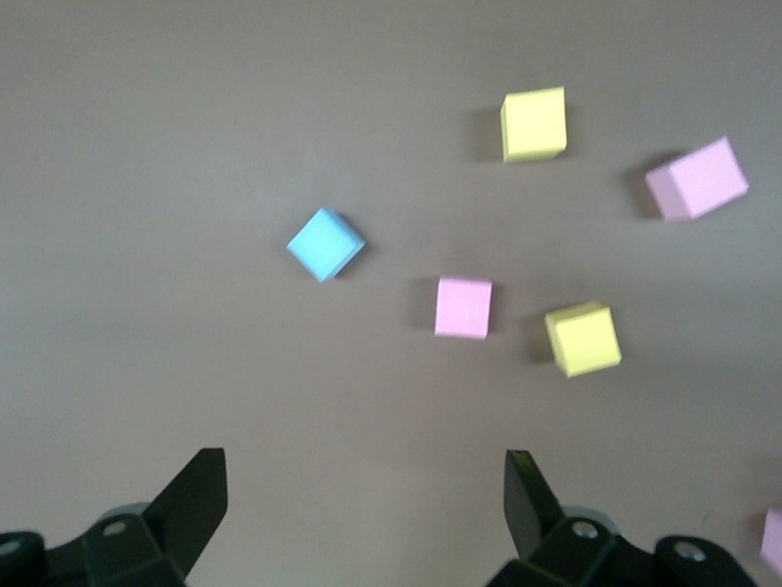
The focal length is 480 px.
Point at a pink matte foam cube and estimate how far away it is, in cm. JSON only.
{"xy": [699, 182], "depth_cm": 49.4}
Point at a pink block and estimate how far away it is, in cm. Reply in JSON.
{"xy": [462, 299], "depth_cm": 54.5}
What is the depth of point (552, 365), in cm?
60.3
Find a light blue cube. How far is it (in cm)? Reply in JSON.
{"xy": [326, 243], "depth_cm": 55.3}
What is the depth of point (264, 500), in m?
0.678
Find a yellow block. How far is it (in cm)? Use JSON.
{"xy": [533, 115], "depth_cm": 50.4}
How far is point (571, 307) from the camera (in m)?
0.586
